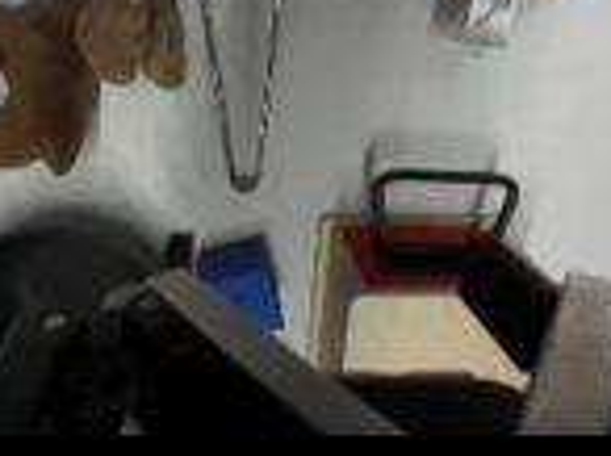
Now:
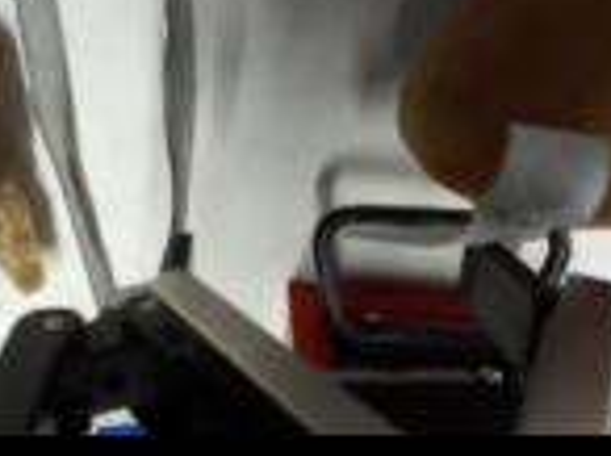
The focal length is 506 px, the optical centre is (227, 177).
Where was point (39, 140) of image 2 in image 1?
out of view
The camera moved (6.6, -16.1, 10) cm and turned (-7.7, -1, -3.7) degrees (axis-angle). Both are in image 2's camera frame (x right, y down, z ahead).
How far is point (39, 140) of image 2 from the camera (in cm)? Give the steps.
In image 1: out of view, so can't triangulate
Depth by eye ~ 22.0 cm
